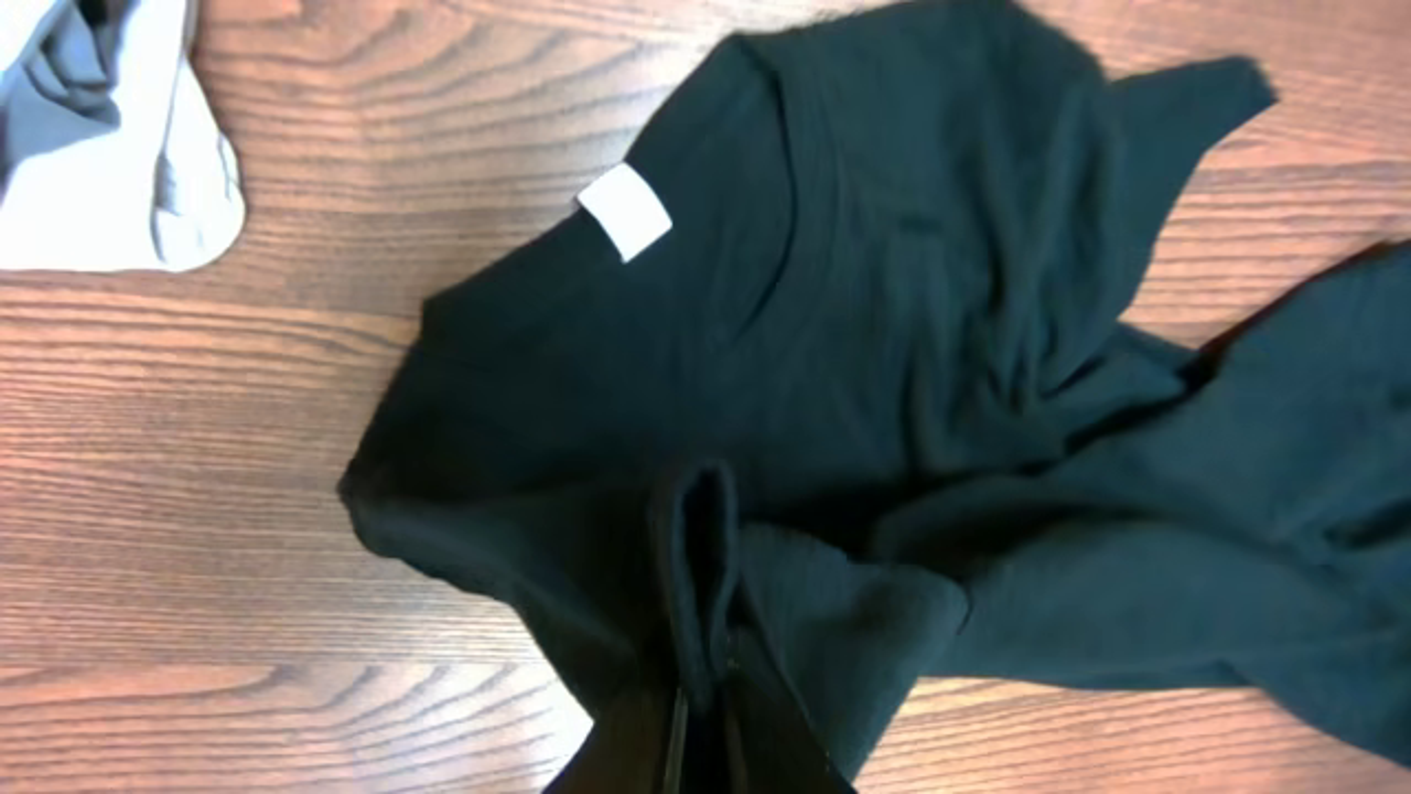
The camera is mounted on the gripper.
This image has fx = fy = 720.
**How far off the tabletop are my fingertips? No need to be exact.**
9 in

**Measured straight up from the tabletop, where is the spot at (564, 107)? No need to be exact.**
0 in

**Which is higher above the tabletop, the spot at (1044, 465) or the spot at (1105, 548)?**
the spot at (1105, 548)

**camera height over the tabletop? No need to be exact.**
13 in

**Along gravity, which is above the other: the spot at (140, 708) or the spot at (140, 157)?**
the spot at (140, 157)

